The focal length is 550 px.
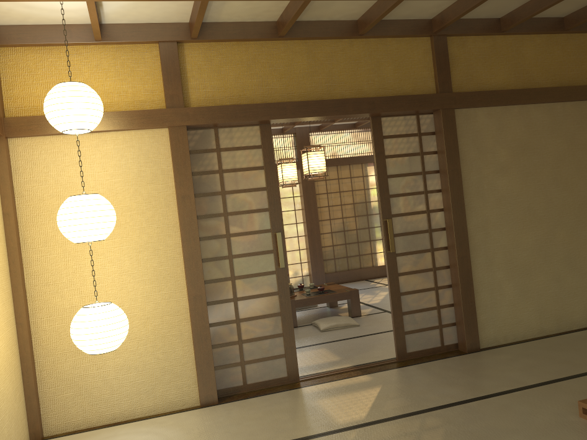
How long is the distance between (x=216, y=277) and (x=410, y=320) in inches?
72.1

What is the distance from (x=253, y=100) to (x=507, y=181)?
2.53 m

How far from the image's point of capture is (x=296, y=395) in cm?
436

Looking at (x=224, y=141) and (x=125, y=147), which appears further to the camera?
(x=224, y=141)

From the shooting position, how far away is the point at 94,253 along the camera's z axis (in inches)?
165

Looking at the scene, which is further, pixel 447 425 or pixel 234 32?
pixel 234 32

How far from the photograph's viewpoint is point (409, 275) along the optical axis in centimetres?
506

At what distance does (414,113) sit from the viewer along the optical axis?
507cm

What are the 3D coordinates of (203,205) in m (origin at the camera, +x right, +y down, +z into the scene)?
(-0.75, -0.12, 4.56)

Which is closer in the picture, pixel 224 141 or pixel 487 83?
pixel 224 141

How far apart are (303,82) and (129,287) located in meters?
2.20

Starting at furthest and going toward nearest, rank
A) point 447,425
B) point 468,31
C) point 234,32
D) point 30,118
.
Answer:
point 468,31, point 234,32, point 30,118, point 447,425

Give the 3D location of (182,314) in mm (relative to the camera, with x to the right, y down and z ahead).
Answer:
(-880, 752, 4369)

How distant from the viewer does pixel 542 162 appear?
17.5ft

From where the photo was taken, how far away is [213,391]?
438cm

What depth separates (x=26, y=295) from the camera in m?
4.06

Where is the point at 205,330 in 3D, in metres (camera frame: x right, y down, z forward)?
(-0.70, 0.88, 4.37)

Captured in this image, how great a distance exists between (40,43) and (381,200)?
3041 mm

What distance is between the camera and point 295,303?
272 inches

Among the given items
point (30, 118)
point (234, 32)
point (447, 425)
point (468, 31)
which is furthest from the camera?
point (468, 31)

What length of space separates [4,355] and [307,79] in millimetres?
3092

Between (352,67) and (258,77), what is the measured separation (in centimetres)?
85

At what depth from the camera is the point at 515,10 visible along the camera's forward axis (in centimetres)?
493
